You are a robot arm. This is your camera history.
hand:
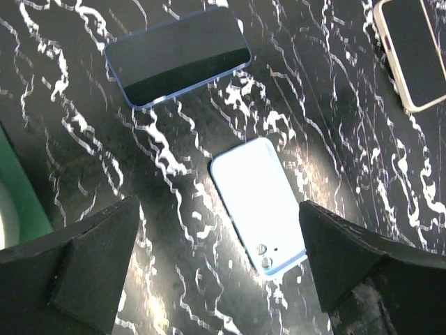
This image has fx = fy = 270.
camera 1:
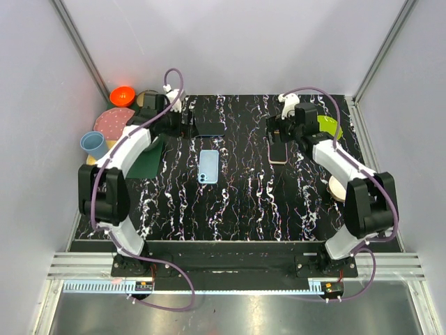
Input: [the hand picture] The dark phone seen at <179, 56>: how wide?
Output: 7.3 cm
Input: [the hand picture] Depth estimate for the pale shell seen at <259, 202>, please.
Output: 31.2 cm
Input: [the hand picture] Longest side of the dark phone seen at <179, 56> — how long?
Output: 14.5 cm
